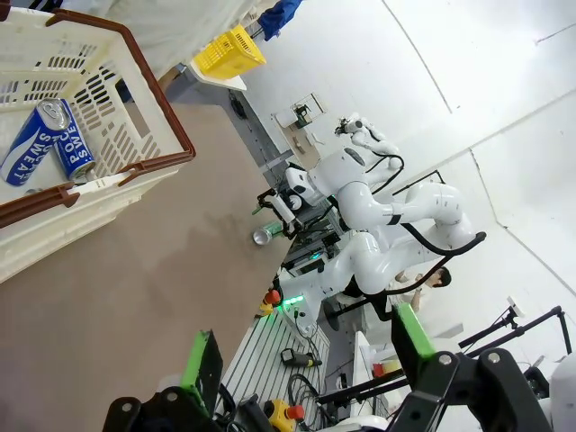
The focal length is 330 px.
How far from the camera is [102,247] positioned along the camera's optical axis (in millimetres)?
458

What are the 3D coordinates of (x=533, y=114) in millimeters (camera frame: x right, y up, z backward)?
(3310, 1454, -3384)

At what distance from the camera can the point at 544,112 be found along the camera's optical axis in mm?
3291

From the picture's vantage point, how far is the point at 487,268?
11.126 ft

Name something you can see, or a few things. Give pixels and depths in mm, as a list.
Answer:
- basket [136,85]: 412 mm

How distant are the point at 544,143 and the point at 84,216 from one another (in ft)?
16.286

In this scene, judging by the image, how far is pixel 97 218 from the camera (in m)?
0.381

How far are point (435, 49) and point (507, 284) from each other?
3.117 meters

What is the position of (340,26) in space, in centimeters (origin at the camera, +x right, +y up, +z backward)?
(70.9, 275.0, -399.3)

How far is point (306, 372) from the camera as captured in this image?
1075 mm

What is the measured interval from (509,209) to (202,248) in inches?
181.45

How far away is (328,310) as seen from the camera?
3495 mm

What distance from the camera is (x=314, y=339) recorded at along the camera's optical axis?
4.118 feet

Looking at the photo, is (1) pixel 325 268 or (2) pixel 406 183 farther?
(2) pixel 406 183

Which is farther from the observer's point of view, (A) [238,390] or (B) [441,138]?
(B) [441,138]

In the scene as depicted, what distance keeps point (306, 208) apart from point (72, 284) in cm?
62.5

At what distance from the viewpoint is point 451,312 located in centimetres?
320.6

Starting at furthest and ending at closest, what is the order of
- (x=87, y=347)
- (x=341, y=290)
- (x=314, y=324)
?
(x=314, y=324)
(x=341, y=290)
(x=87, y=347)
